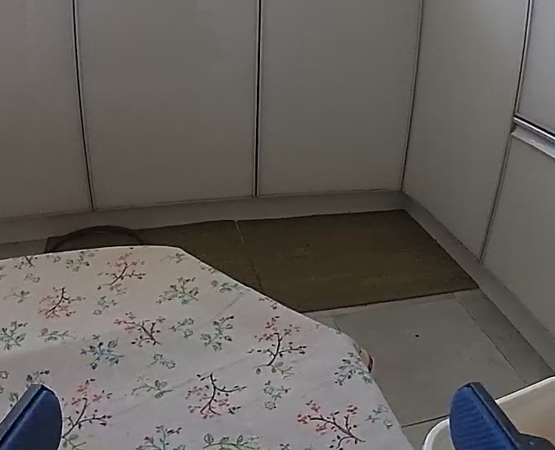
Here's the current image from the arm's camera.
With the point at [363, 368] as zero, what's the depth of the point at [201, 182]?
[A] 40.5 inches
[B] 27.5 inches
Answer: [B]
Depth reading at the point at [458, 181]?
[A] 102.7 inches
[B] 164.6 inches
[C] 40.0 inches
[D] 64.1 inches
Answer: [C]
What's the depth of the point at [374, 85] in this frame?
[A] 44.5 inches
[B] 424.6 inches
[C] 94.4 inches
[D] 200.2 inches
Answer: [A]
What's the camera's distance to the point at [328, 189]?
[A] 10.7 inches
[B] 48.8 inches
[C] 29.4 inches
[D] 17.7 inches
Answer: [B]
what depth is the point at [538, 375] at
[A] 3.6 inches
[B] 30.5 inches
[C] 7.3 inches
[D] 14.9 inches
Answer: [B]
